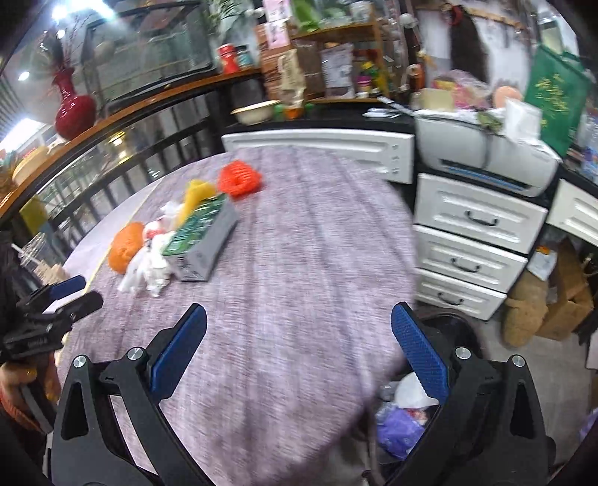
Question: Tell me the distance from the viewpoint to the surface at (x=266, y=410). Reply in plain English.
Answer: Looks like 133 mm.

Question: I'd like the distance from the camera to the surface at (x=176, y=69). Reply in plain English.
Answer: It's 758 mm away.

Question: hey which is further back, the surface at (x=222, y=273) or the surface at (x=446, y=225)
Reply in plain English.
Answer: The more distant is the surface at (x=446, y=225).

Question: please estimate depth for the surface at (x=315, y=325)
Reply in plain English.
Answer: Somewhere near 184 mm.

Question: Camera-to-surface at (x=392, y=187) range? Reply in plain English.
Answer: Looks like 652 mm.

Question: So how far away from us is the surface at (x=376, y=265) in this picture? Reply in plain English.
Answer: The surface at (x=376, y=265) sits about 221 mm away.

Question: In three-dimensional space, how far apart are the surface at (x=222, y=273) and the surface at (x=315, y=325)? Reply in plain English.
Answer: About 126 mm, straight-line.

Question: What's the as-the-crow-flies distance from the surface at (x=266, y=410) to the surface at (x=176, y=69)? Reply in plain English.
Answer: That's roughly 1284 mm.

